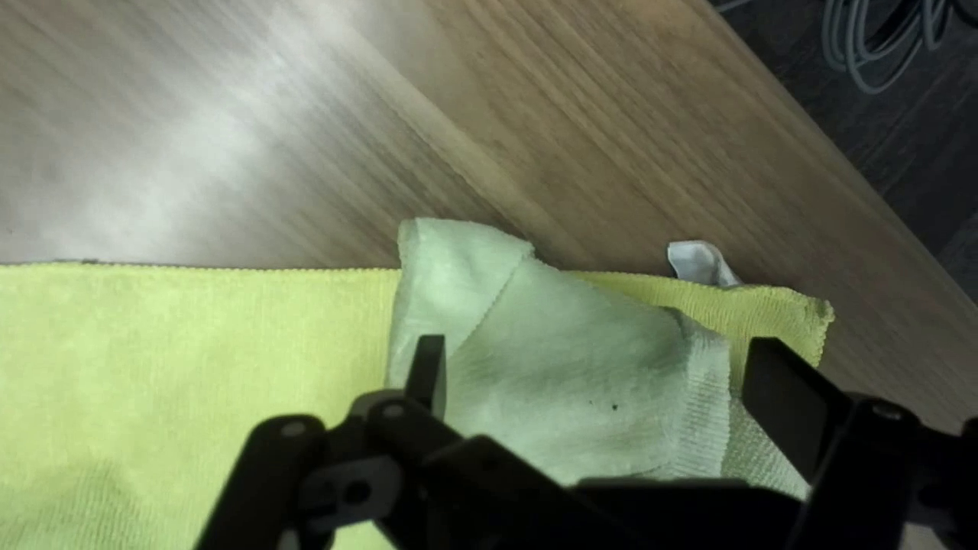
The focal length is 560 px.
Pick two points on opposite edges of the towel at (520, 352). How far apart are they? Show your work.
Physical size ≈ 12.4 cm
Edge pixels: (396, 296), (726, 445)
Size in pixels = √((726 - 396)² + (445 - 296)²) = 362 px
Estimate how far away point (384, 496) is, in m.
0.115
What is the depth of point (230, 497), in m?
0.089
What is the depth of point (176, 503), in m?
0.198
